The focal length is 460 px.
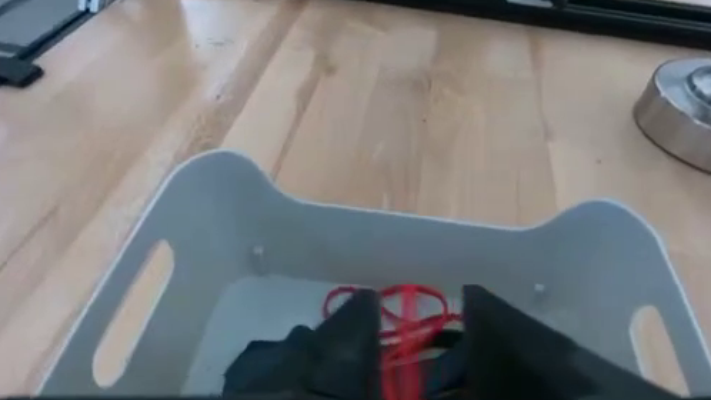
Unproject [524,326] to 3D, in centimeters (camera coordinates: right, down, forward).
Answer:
(2.9, 2.2, 7.7)

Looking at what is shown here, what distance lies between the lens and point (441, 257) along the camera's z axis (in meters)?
0.218

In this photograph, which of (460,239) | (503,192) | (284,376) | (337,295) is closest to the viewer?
(284,376)

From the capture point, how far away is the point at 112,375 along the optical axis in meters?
0.206

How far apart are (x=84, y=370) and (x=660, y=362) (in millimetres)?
252

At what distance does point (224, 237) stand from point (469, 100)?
246 millimetres

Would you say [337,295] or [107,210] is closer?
[337,295]

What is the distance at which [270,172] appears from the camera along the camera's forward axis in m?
0.308

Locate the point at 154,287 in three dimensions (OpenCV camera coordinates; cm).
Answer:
(-10.4, 4.6, 24.0)

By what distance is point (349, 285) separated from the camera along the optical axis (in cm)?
24.2

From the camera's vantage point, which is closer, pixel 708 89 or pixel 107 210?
pixel 107 210

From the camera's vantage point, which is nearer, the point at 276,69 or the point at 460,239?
the point at 460,239

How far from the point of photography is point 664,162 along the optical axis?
339 mm

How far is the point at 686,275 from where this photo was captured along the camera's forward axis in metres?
0.264

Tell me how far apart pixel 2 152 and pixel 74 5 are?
22.3cm

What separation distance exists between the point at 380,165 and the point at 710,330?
21.5 cm

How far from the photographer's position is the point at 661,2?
0.519m

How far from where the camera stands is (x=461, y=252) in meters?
0.214

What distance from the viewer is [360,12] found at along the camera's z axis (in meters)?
0.489

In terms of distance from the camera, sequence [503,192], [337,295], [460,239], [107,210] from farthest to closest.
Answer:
[503,192] > [107,210] > [337,295] > [460,239]

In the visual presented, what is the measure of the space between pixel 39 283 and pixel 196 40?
0.860ft

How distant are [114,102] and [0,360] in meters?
0.205

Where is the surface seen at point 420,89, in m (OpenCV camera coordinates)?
(0.055, -0.092, 0.390)
